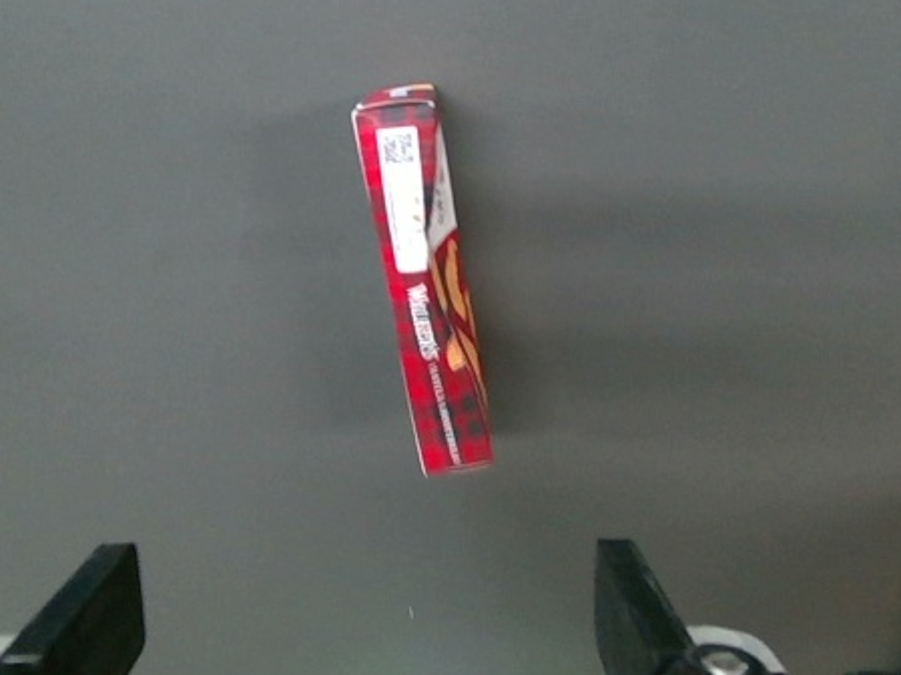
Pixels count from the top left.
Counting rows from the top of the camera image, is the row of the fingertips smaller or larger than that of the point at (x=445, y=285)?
The row number is larger for the fingertips.
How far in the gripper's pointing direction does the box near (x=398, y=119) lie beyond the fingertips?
Something like 23.9 centimeters.
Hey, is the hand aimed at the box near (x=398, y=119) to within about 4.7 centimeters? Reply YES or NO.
NO
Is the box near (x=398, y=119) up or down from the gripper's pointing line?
Go up.
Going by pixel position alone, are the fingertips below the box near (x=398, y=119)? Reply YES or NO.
YES.
